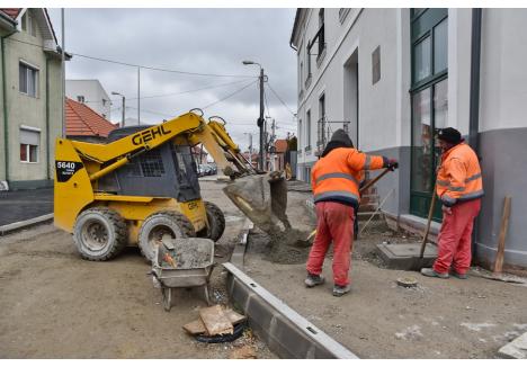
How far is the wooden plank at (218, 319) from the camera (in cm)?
390.6
